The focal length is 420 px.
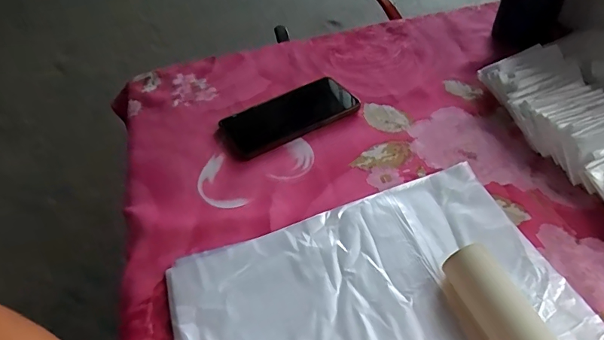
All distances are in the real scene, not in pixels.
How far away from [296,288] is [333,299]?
0.033 meters

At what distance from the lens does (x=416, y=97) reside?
528 millimetres

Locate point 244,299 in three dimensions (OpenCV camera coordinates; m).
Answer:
(-0.048, 0.109, 0.356)

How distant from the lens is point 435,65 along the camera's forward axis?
0.577 meters

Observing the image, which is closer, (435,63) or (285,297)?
(285,297)

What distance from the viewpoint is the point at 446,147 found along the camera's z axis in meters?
0.468

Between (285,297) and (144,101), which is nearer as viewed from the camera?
(285,297)

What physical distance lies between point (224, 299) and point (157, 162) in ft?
0.690

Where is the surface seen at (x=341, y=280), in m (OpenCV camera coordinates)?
(0.034, 0.094, 0.359)

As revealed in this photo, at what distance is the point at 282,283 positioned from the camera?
36.4 centimetres

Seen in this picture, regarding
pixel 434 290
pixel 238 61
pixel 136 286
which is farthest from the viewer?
pixel 238 61

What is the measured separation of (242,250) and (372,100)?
0.255m

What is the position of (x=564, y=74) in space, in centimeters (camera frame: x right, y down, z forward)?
(29.7, -10.8, 47.9)

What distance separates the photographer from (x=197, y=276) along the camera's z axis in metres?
0.370

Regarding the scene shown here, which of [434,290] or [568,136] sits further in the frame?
[568,136]

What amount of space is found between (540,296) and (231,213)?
0.281 metres

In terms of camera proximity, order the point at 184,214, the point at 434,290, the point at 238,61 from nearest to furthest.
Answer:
1. the point at 434,290
2. the point at 184,214
3. the point at 238,61

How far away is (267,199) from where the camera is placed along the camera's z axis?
43.3cm

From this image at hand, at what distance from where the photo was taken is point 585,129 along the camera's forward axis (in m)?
0.409

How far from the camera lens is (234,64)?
61.5cm

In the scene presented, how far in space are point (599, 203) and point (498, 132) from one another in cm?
12.2

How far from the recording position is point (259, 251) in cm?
38.5

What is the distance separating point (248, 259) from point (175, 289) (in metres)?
0.066
